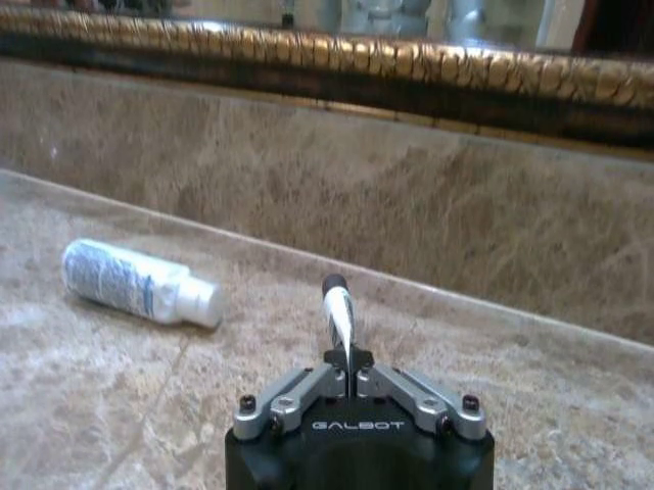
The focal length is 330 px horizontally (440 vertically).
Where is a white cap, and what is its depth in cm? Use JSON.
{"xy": [198, 303], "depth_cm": 26.2}
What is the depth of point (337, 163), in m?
0.350
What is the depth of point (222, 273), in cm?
34.6
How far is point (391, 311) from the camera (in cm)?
31.9
